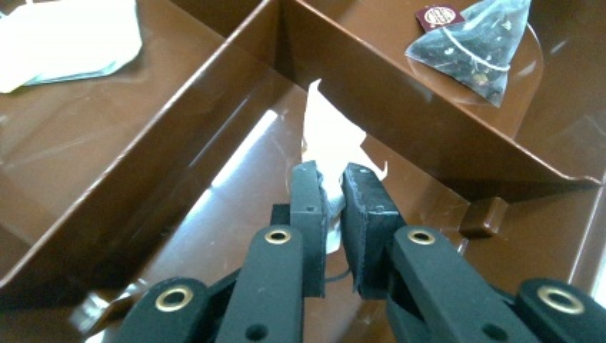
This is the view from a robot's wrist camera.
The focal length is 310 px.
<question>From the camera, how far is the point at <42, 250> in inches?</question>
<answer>3.1 in.</answer>
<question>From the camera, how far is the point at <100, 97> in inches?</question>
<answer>5.4 in.</answer>
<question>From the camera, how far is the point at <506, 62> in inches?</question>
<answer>5.9 in.</answer>
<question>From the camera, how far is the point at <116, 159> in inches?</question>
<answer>3.4 in.</answer>
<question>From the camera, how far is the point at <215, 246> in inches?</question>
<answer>5.1 in.</answer>
